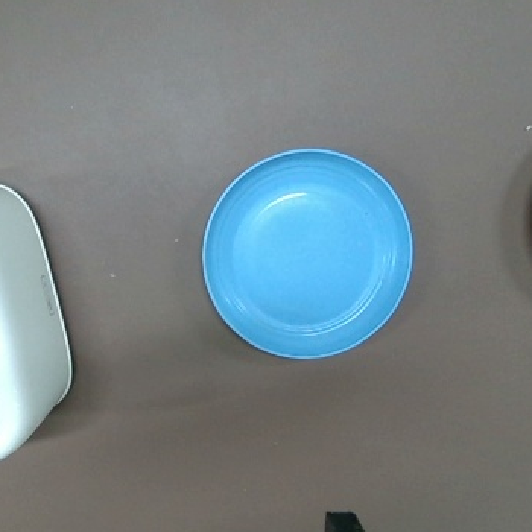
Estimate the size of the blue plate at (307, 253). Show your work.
Physical span ≈ 20.1 cm
Edge pixels: (307, 149), (307, 359)
Span in the image = 359 - 149 = 210 px
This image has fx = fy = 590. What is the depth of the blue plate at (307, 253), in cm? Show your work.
Depth = focal length × physical span / span in the image = 590 × 20.1 / 210 = 56.5 cm
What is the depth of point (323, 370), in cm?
60.1
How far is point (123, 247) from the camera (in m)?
0.585
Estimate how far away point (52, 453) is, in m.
0.622
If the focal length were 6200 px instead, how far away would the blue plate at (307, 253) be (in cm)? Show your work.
Depth = focal length × physical span / span in the image = 6200 × 20.1 / 210 = 593.4 cm
